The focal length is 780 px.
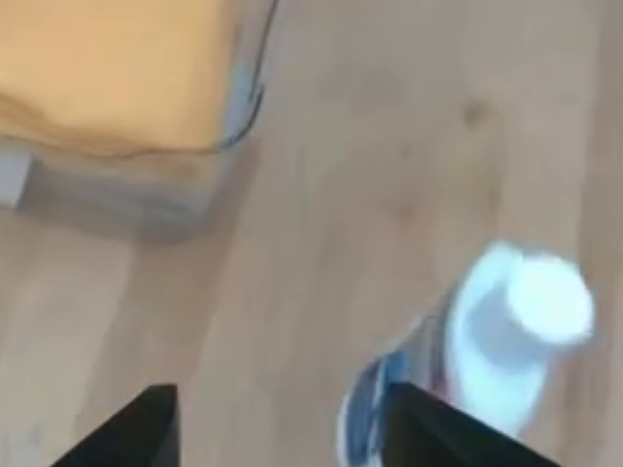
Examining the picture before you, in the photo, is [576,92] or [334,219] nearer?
[334,219]

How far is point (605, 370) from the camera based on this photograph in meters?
0.43

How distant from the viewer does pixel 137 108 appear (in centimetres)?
34.4

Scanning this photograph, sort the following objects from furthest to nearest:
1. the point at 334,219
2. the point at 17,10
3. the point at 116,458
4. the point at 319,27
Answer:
1. the point at 319,27
2. the point at 334,219
3. the point at 17,10
4. the point at 116,458

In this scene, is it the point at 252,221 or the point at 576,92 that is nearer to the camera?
the point at 252,221

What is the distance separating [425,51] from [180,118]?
208mm

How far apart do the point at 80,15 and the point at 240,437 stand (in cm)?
21.4

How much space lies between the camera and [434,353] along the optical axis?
10.50 inches

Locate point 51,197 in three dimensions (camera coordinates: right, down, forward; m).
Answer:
(-0.138, -0.019, 0.397)

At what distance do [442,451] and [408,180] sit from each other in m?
0.38

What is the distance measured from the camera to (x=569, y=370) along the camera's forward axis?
42.4 centimetres

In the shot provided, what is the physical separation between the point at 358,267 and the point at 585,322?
0.660 ft

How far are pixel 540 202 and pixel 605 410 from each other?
12.2 centimetres

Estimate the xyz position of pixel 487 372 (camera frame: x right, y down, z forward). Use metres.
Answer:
(0.053, 0.043, 0.245)

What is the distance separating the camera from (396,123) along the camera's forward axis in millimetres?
472

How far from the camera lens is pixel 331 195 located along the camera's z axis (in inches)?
17.31

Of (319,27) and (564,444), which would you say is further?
(319,27)

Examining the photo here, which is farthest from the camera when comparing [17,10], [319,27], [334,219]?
[319,27]

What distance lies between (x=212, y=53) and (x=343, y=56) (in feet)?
0.45

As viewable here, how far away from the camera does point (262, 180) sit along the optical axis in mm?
433

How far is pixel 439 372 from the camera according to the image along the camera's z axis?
0.26 metres

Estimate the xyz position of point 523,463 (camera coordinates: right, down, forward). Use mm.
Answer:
(21, 24, 81)

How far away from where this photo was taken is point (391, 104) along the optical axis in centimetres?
47.8
